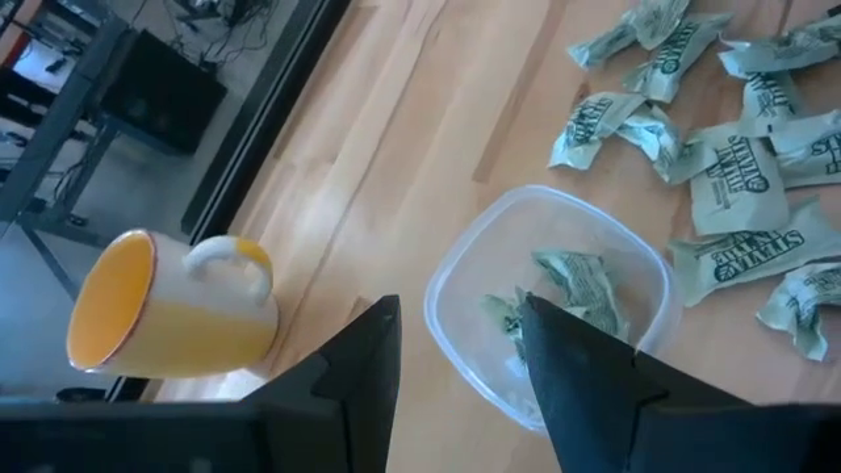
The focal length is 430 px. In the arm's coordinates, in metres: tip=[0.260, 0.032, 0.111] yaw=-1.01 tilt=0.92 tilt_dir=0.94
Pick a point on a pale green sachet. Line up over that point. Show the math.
Pale green sachet: at (740, 256)
Where the gripper would land: (556, 381)
Gap right in the picture ≈ 0.085 m
Gap up in the picture ≈ 0.041 m
Picture right, in the arm's axes = (cos(yaw), sin(yaw)) = (cos(-1.01), sin(-1.01)) = (0.532, -0.847)
Picture up, in the arm's axes = (-sin(yaw), cos(yaw)) = (0.847, 0.532)
Move = gap right × picture right + gap up × picture up = 0.085 × (0.532, -0.847) + 0.041 × (0.847, 0.532) = (0.080, -0.050) m
Goal = tip + move = (0.260, 0.032) + (0.080, -0.050) = (0.340, -0.018) m
Distance to move = √(0.080² + (-0.050)²) = 0.094 m
Lined up before the move (within 0.02 m)? 0.094 ≥ 0.02, so no
